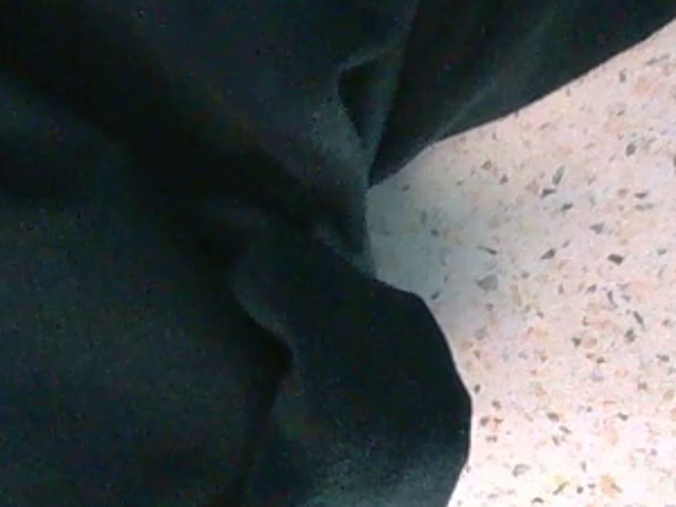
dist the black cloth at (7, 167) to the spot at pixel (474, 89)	9.0 centimetres
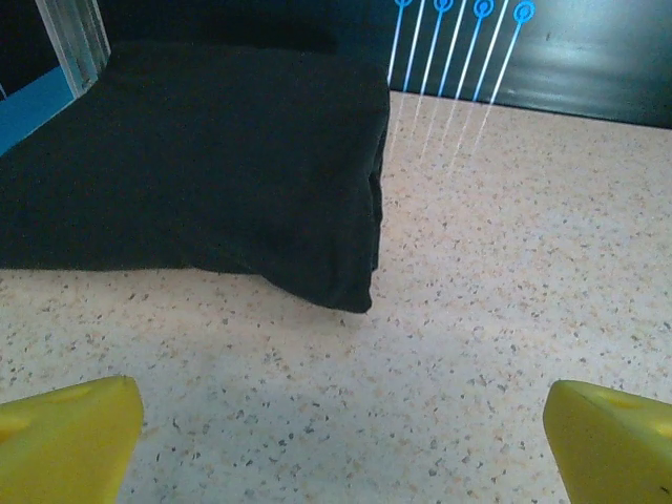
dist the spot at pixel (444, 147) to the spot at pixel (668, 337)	20.7 centimetres
